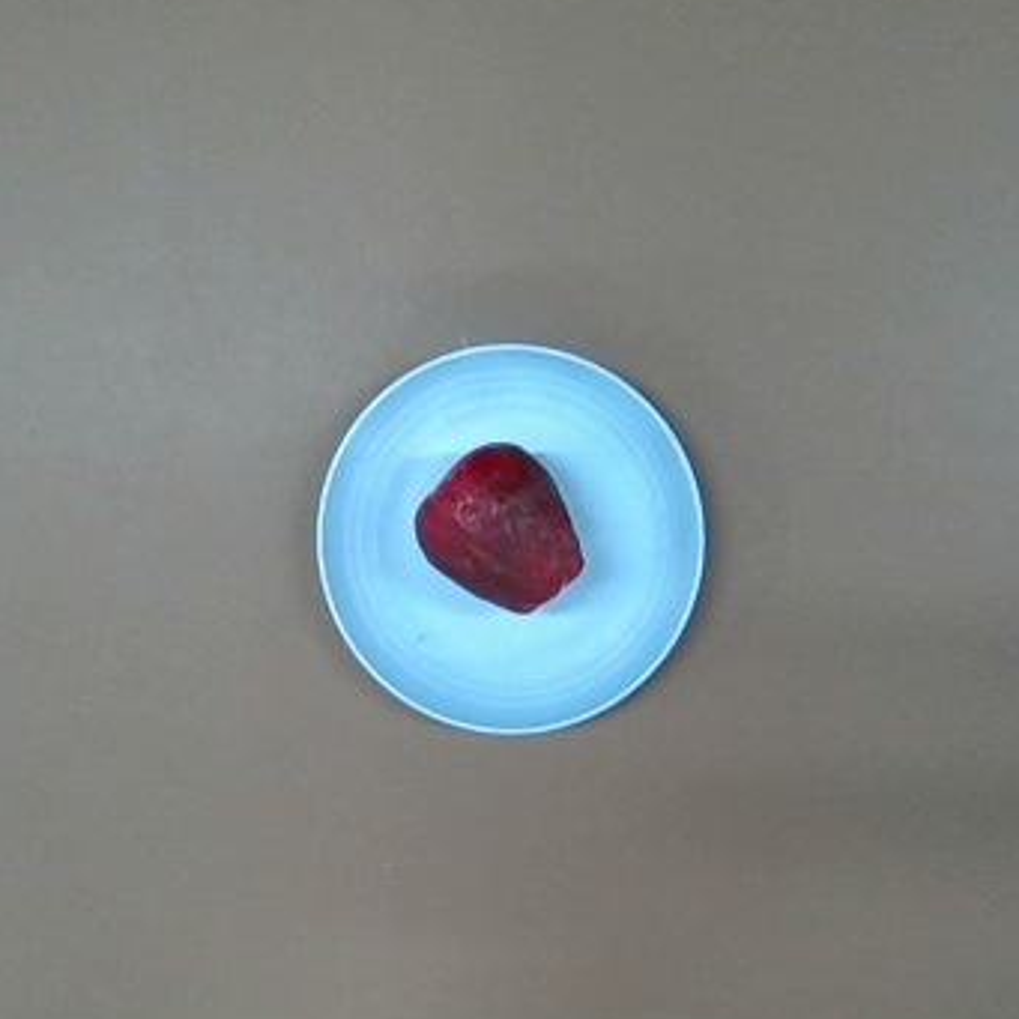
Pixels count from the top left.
| the blue plate @ x=488, y=670 est. width | 19.9 cm |
